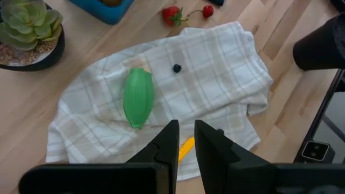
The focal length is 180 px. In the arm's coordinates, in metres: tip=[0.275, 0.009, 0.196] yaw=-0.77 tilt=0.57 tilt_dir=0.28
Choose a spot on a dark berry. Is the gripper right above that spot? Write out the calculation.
Dark berry: pixel (176, 68)
Going straight down, the gripper lands at: (145, 125)
Offset right in the image ~ 0.052 m
Offset up in the image ~ 0.099 m
Image right, in the arm's axes = (cos(yaw), sin(yaw)) = (cos(-0.77), sin(-0.77)) = (0.718, -0.696)
Image up, in the arm's axes = (-sin(yaw), cos(yaw)) = (0.696, 0.718)
Move = offset right * image right + offset up * image up = 0.052 * (0.718, -0.696) + 0.099 * (0.696, 0.718) = (0.106, 0.035) m
New position = tip + move = (0.275, 0.009) + (0.106, 0.035) = (0.381, 0.044) m
Distance to move = sqrt(0.106**2 + 0.035**2) = 0.112 m
Lined up (within 0.02 m)? 0.112 >= 0.02, so no
